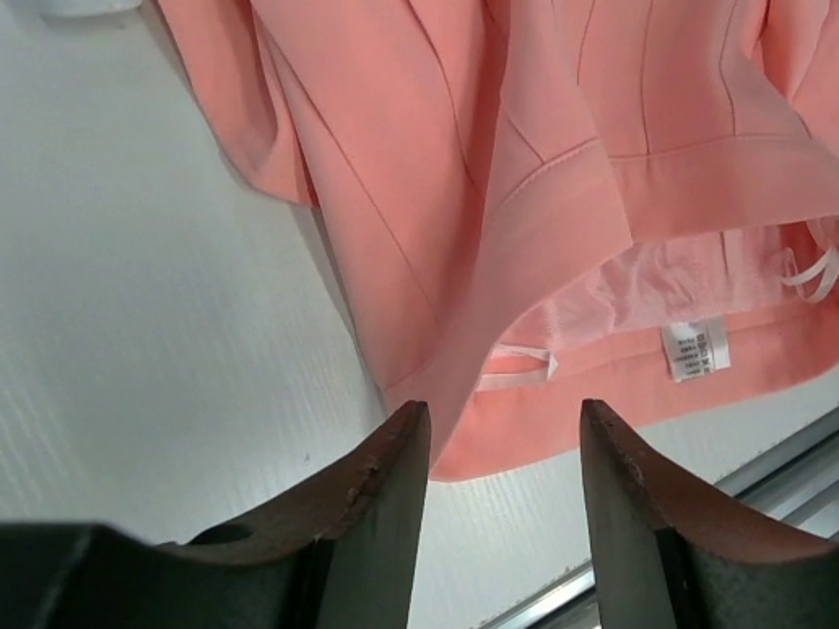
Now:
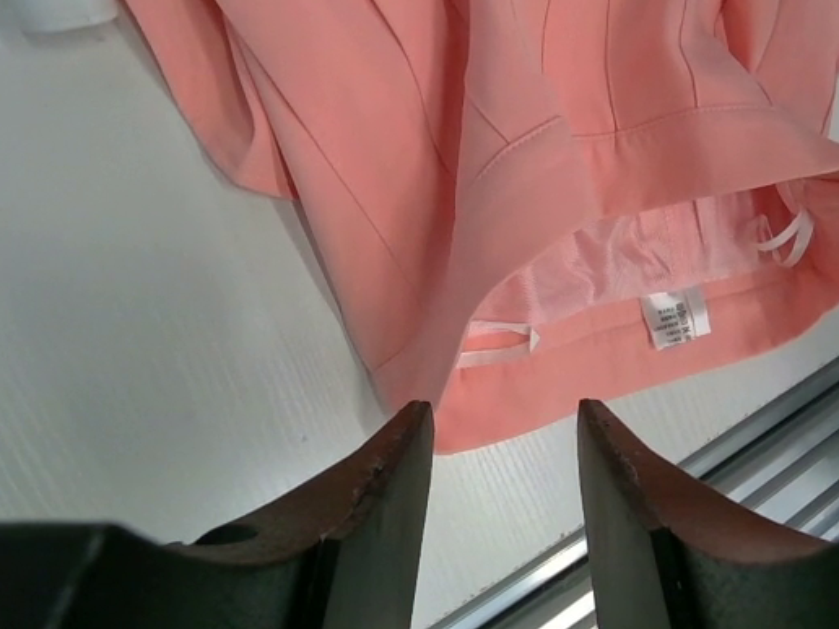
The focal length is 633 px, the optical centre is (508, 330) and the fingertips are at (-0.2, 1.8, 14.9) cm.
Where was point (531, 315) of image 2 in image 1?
[551, 339]
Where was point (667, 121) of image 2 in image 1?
[702, 147]
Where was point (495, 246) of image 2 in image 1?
[524, 269]
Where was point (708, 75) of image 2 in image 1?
[747, 103]
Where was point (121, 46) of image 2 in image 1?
[143, 35]
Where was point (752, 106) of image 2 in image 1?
[790, 138]
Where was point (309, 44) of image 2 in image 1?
[341, 46]
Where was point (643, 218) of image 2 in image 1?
[668, 245]
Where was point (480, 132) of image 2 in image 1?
[515, 150]
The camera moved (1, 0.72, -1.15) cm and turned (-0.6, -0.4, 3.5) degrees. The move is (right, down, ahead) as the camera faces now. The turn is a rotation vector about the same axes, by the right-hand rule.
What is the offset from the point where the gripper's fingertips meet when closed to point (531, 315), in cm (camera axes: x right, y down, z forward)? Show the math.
Same point in image 1: (551, 339)
Lens distortion: small
With the camera's turn undone = (551, 339) rotated by (0.6, 0.4, -3.5) degrees = (556, 330)
Shift in x = 556 − 531 = 25 px
Pixels from centre = 556 − 508 = 48 px
Depth = (focal length × move right − pixels from centre × move ahead) / shift = (633 × 1 − 48 × (-1.15)) / 25 = (633 − (-55.2)) / 25 = 688.2 / 25 = 27.5 cm
Right of the camera = (x − centre x) × depth / focal length = (531 − 508) × 27.5 / 633 = 1.0 cm
Down from the camera = (y − centre y) × depth / focal length = (315 − 330) × 27.5 / 633 = -0.7 cm
From the fingertips = (right, down, depth) − fingertips = (1.0, -0.7, 27.5) − (-0.2, 1.8, 14.9) = (1.2, -2.5, 12.6) cm
Would closing now pinch that exact spot? no
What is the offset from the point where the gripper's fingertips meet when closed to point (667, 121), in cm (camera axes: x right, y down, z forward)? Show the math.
Same point in image 1: (702, 147)
Lens distortion: small
With the camera's turn undone = (702, 147) rotated by (0.6, 0.4, -3.5) degrees = (696, 128)
Shift in x = 696 − 667 = 29 px
Pixels from centre = 696 − 508 = 188 px
Depth = (focal length × move right − pixels from centre × move ahead) / shift = (633 × 1 − 188 × (-1.15)) / 29 = (633 − (-216.2)) / 29 = 849.2 / 29 = 29.3 cm
Right of the camera = (x − centre x) × depth / focal length = (667 − 508) × 29.3 / 633 = 7.4 cm
Down from the camera = (y − centre y) × depth / focal length = (121 − 330) × 29.3 / 633 = -9.7 cm
From the fingertips = (right, down, depth) − fingertips = (7.4, -9.7, 29.3) − (-0.2, 1.8, 14.9) = (7.6, -11.5, 14.4) cm
Would closing now pinch that exact spot? no
